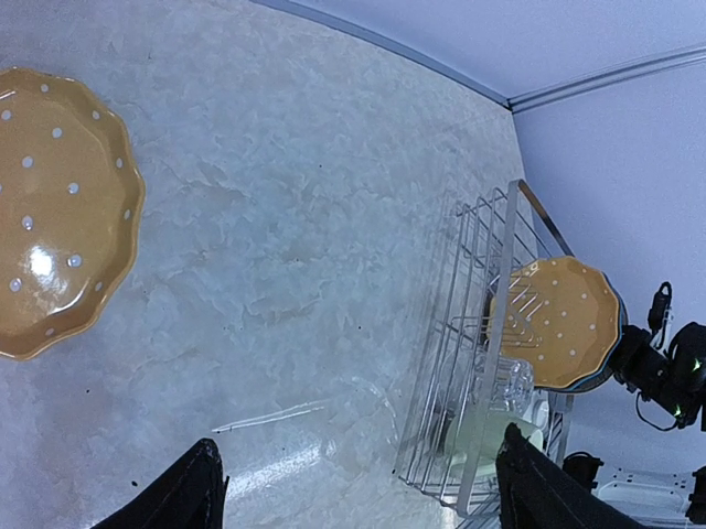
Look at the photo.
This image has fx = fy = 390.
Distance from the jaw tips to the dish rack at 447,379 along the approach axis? 30.7 cm forward.
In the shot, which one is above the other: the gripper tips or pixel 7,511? The gripper tips appear above pixel 7,511 in the shot.
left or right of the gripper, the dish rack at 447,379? Looks like right.
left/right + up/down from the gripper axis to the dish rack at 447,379 Go 12.2 cm right and 26.0 cm down.
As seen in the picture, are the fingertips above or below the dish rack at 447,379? In the picture, the fingertips are below the dish rack at 447,379.
